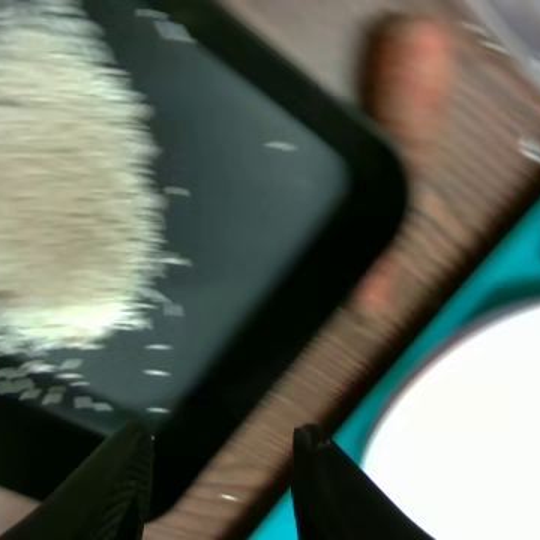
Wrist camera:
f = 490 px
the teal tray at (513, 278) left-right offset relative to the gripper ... 5 inches to the right
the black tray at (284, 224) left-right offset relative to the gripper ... 1 inch to the right
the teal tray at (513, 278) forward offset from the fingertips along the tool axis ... 5 inches
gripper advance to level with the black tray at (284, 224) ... 5 inches
